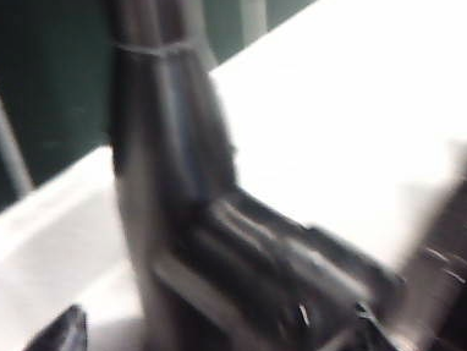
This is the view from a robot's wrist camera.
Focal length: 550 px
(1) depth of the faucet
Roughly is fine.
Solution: 0.16 meters
